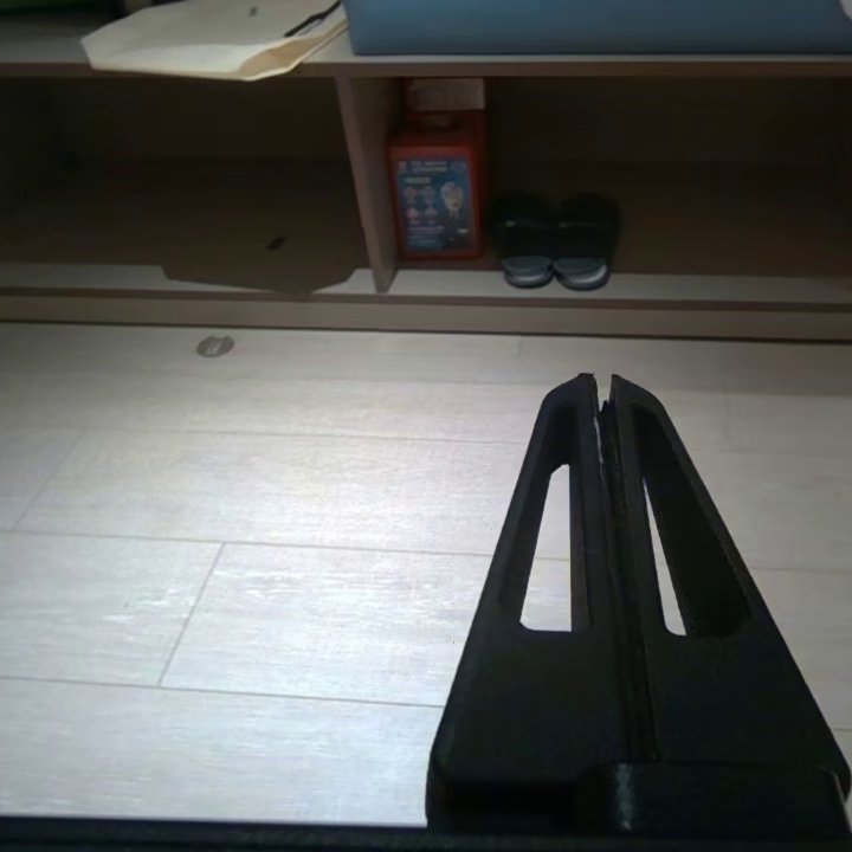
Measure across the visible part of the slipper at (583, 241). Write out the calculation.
Actual size ≈ 9.5 cm
Edges: (557, 238), (615, 246)
Size in pixels = √((615 - 557)² + (246 - 238)²) = 59 px
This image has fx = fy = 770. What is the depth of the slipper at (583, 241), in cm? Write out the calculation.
Distance = focal length × actual size / size in pixels = 770 × 9.5 / 59 = 124.0 cm
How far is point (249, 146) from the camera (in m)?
1.582
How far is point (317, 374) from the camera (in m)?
1.189
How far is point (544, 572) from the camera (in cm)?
87.4
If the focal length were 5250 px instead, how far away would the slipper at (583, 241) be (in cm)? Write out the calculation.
Distance = focal length × actual size / size in pixels = 5250 × 9.5 / 59 = 845.3 cm
